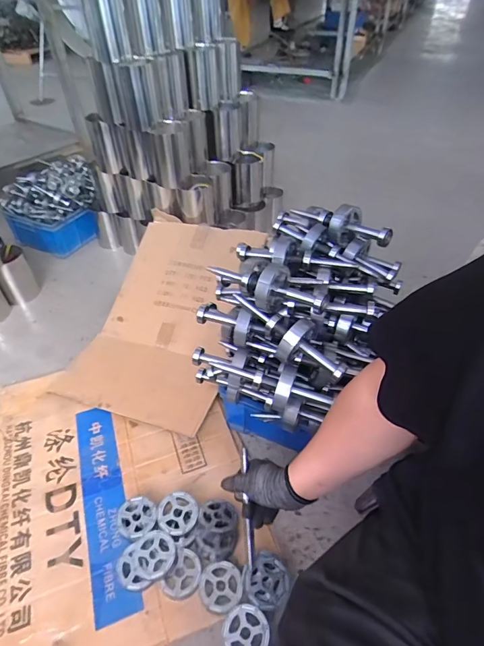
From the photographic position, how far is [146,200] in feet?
4.45

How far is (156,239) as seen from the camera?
1.27 meters

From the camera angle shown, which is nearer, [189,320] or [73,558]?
[73,558]

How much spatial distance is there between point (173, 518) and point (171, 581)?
0.340 ft

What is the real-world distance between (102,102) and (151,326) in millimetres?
709

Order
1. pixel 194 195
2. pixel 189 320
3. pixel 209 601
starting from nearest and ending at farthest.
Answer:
pixel 209 601 < pixel 189 320 < pixel 194 195

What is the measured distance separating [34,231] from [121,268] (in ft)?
1.19

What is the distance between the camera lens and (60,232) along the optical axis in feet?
4.90

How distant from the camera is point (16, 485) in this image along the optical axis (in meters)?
0.84

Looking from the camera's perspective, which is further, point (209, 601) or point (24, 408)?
point (24, 408)

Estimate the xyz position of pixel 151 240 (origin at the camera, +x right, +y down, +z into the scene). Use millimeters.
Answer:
(-301, -274, 1278)

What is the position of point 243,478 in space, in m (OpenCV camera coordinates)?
(0.003, 0.256, 0.635)

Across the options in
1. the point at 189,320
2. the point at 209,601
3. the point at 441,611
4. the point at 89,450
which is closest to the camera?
the point at 441,611

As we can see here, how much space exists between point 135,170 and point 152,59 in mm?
323

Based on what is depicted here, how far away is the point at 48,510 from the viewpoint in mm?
805

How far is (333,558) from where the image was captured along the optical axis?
446 millimetres

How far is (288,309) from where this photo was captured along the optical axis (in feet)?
2.14

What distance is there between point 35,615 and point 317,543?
53.1cm

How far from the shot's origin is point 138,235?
148.3cm

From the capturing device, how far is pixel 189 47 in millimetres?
1224

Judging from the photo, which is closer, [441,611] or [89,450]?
[441,611]

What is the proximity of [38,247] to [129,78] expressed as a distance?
2.679ft

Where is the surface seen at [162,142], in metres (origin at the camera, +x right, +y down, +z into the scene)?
(-0.231, -0.521, 1.112)
